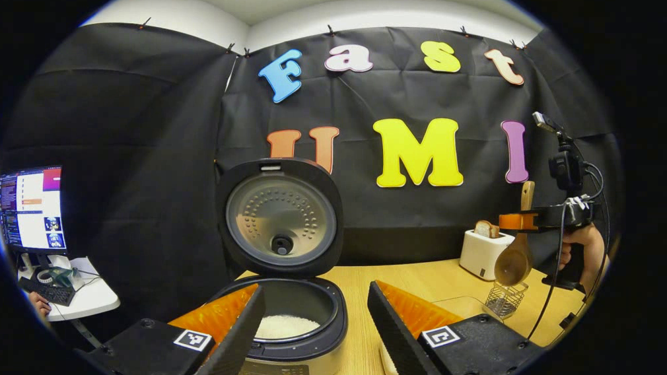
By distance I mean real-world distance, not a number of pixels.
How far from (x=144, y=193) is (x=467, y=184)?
1.199 metres

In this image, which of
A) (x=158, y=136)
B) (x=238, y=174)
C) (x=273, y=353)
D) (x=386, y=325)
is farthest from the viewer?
(x=158, y=136)

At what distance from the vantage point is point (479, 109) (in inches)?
24.31

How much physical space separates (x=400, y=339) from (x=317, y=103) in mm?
880

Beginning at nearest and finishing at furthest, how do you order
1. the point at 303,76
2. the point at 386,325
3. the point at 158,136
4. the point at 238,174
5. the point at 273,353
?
the point at 386,325 → the point at 273,353 → the point at 238,174 → the point at 158,136 → the point at 303,76

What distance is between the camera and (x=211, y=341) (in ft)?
0.174

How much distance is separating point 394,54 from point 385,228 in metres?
0.827

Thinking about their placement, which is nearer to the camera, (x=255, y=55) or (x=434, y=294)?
(x=434, y=294)

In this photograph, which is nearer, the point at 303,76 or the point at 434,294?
the point at 434,294

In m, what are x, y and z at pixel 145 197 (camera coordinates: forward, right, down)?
(0.562, -0.713, 0.029)

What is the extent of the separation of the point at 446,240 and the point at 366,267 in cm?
32.6

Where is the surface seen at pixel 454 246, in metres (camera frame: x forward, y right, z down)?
(0.681, 0.471, 0.248)

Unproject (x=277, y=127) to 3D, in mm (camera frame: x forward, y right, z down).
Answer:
(839, -233, -291)

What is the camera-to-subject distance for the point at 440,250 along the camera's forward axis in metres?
0.696

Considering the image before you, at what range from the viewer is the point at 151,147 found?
1.909 feet

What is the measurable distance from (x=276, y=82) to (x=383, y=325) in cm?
104.7

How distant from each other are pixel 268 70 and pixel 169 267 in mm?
1133

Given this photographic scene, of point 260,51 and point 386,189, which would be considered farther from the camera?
point 260,51

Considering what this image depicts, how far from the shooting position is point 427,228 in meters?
0.690

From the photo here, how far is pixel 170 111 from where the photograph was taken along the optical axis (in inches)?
25.04

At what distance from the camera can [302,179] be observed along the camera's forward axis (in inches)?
11.55

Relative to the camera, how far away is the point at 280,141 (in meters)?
0.820

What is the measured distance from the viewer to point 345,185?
0.752m
